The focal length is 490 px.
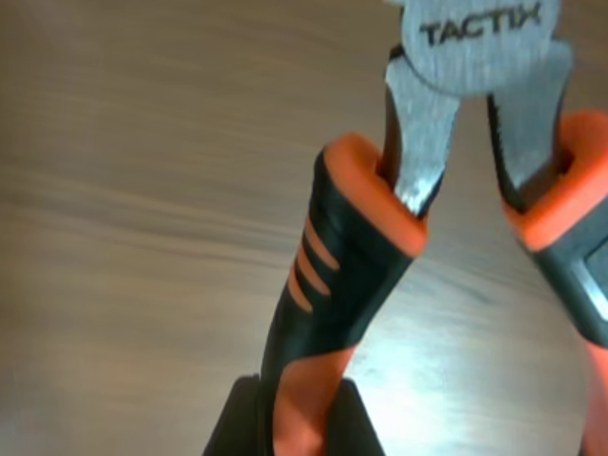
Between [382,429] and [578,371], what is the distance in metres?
0.126

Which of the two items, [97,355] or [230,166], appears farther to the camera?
[97,355]

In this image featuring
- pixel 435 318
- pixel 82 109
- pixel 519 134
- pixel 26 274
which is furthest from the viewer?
pixel 435 318

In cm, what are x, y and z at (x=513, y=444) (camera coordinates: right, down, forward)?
(13.6, 14.1, 31.6)

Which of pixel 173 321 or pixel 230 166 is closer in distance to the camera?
pixel 230 166

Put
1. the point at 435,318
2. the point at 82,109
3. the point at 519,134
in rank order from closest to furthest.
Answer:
1. the point at 519,134
2. the point at 82,109
3. the point at 435,318

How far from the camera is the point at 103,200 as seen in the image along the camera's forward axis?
0.796 feet

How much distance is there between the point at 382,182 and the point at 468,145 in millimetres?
192

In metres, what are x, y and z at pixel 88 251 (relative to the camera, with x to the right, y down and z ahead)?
(-0.113, 0.012, 0.251)

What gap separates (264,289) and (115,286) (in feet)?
0.263

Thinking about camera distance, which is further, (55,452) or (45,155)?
(55,452)

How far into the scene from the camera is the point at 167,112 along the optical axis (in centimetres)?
23.1

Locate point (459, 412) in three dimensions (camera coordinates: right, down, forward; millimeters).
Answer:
(97, 115, 303)

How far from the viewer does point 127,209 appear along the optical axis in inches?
9.66

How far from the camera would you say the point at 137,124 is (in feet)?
0.760

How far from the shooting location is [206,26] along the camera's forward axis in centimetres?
22.0

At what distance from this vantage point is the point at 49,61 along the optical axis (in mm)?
220

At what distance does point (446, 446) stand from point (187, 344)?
178 mm

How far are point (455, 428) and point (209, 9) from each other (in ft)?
0.920

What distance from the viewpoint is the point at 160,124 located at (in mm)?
233

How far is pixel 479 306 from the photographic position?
27.9cm

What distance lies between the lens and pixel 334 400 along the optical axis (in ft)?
0.262

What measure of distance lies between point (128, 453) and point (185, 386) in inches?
2.45
